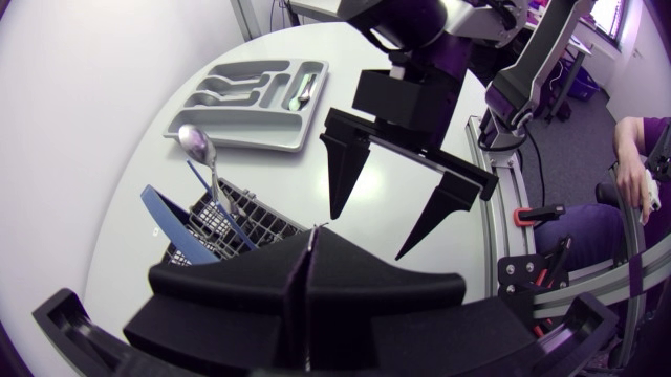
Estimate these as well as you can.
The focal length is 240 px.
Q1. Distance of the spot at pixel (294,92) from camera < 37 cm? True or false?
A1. False.

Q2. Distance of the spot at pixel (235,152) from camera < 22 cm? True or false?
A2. False.

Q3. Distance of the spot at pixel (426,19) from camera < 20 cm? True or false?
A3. True.

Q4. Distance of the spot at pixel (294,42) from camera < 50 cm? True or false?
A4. False.

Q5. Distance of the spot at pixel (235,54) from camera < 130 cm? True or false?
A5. True.

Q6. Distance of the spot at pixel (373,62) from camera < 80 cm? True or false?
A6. True.

